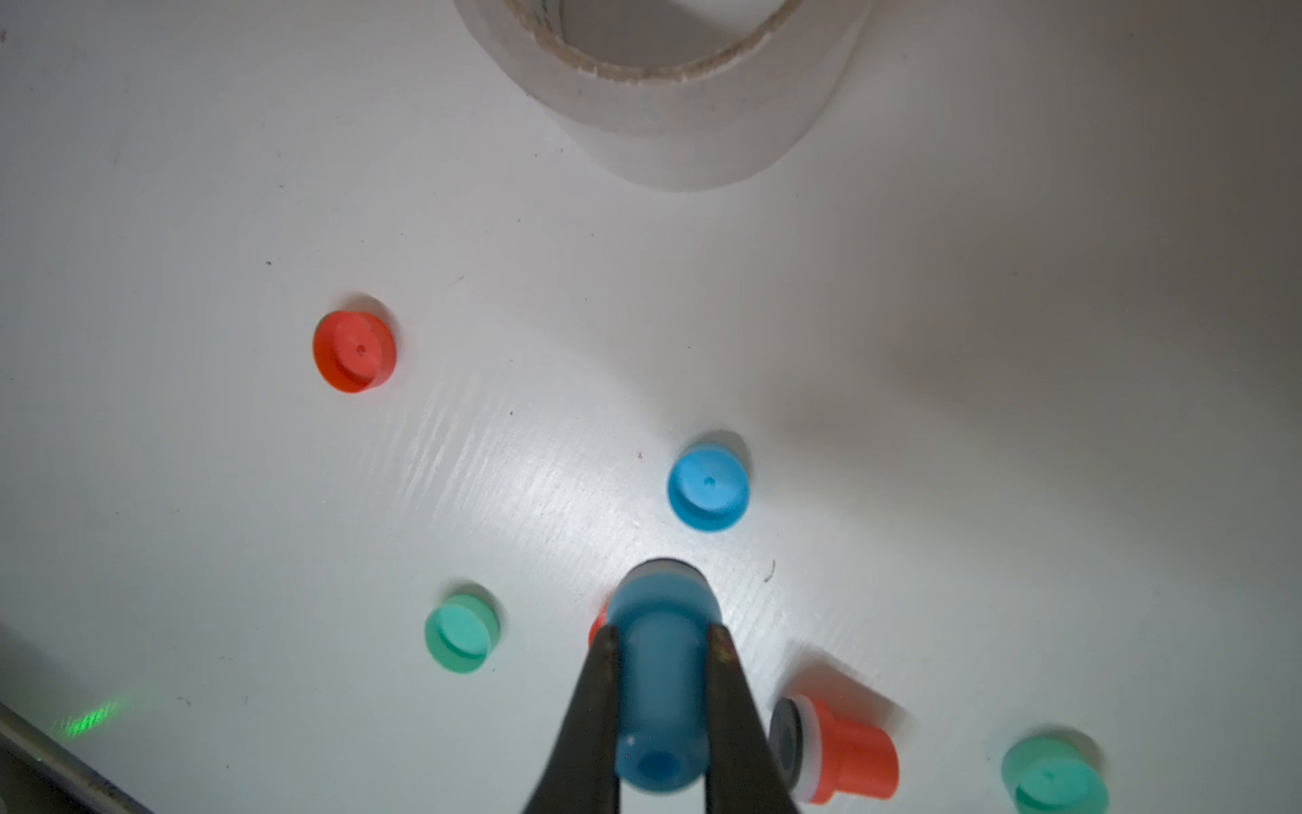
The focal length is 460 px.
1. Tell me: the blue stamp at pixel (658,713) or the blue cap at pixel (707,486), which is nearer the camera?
The blue stamp
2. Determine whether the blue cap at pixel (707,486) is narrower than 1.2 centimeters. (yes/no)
No
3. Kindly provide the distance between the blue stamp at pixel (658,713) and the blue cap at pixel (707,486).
8.1 centimeters
